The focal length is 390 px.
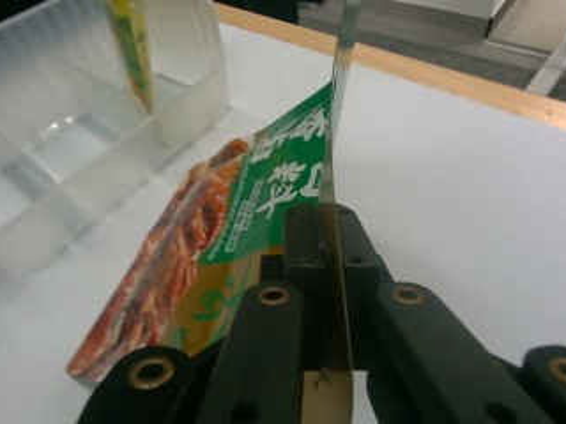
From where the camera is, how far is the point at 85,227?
272mm

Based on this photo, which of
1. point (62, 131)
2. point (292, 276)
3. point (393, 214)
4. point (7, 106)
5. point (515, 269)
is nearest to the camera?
point (292, 276)

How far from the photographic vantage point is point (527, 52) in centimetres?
138.3

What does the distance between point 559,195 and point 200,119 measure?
10.32 inches

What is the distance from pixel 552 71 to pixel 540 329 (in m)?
1.383

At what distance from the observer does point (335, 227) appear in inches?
3.43

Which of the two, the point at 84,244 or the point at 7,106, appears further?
the point at 7,106

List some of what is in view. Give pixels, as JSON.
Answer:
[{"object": "pouch", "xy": [257, 189]}]

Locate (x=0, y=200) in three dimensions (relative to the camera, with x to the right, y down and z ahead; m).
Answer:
(-0.227, -0.009, 0.307)

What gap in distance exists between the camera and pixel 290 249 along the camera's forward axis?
0.289 feet

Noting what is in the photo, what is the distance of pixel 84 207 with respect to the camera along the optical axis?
0.261 metres

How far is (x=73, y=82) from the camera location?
332mm

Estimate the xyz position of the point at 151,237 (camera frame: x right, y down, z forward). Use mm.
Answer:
(-89, 17, 260)

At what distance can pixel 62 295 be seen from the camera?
0.246m

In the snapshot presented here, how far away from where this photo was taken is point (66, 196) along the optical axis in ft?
0.793

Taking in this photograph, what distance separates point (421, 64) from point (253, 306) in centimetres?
38.4

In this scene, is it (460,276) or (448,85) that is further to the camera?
(448,85)
